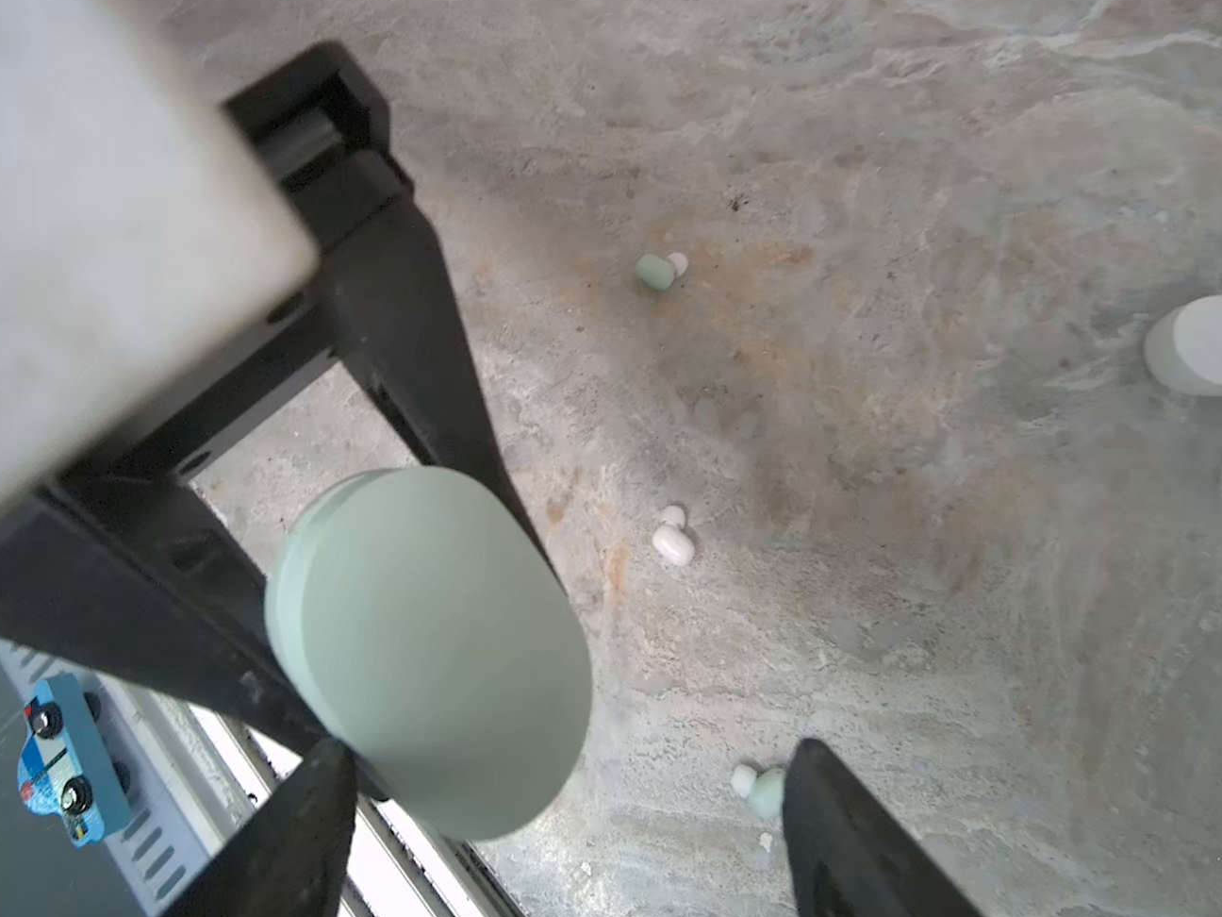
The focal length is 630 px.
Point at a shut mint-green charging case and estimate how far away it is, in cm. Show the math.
Position in the image: (431, 647)
Edges: (320, 496), (556, 796)
Size in pixels = sqrt((556 - 320)**2 + (796 - 496)**2) = 382 px
Actual size ~ 6.3 cm
Depth = focal length * actual size / size in pixels = 630 * 6.3 / 382 = 10.4 cm
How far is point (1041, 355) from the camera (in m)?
0.31
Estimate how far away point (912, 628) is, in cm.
29.6
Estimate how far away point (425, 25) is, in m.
0.42
